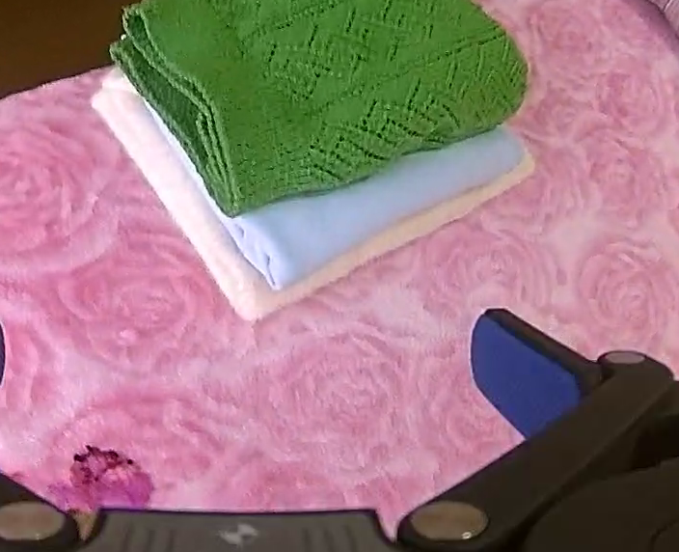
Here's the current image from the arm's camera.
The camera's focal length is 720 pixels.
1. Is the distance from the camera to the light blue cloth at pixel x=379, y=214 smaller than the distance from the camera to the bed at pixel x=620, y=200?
Yes.
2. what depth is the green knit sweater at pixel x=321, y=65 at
48.4cm.
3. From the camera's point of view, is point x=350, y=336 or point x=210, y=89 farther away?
Point x=350, y=336.
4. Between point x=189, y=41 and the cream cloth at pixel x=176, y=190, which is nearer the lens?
Point x=189, y=41.
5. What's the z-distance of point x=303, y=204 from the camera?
48.0cm.
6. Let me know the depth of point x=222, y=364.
50.6cm.
